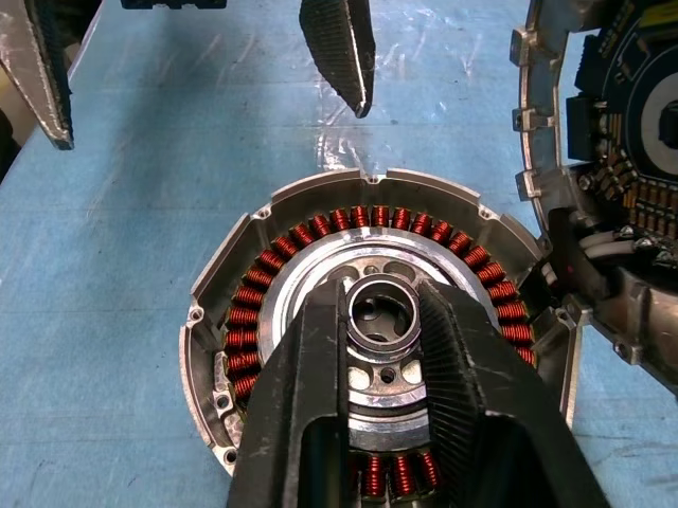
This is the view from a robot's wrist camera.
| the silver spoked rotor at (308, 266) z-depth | 116 millimeters |
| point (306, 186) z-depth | 124 millimeters |
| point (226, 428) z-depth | 99 millimeters |
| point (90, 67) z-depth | 198 millimeters |
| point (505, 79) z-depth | 198 millimeters |
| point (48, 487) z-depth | 105 millimeters |
